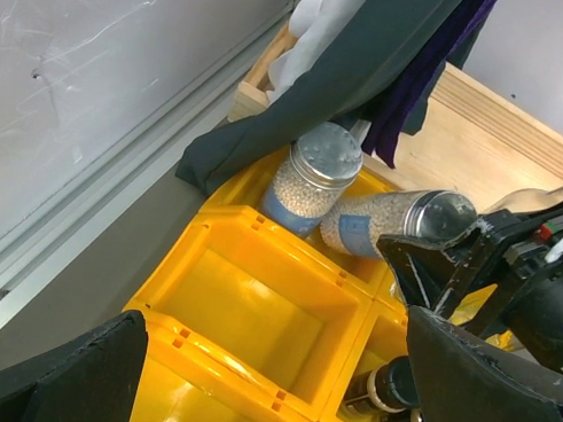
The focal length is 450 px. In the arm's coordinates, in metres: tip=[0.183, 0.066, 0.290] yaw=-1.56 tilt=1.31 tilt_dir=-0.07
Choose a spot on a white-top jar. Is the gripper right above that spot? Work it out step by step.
White-top jar: at (323, 163)
Going straight down, the gripper lands at: (180, 408)
Gap right in the image ≈ 0.076 m
Gap up in the image ≈ 0.166 m
Image right, in the arm's axes = (cos(yaw), sin(yaw)) = (cos(-1.56), sin(-1.56)) = (0.011, -1.000)
Image up, in the arm's axes = (-sin(yaw), cos(yaw)) = (1.000, 0.011)
Move = gap right × image right + gap up × image up = 0.076 × (0.011, -1.000) + 0.166 × (1.000, 0.011) = (0.167, -0.074) m
Goal = tip + move = (0.183, 0.066) + (0.167, -0.074) = (0.350, -0.008) m
Distance to move = √(0.167² + (-0.074)²) = 0.183 m
Lined up (within 0.02 m)? 0.183 ≥ 0.02, so no
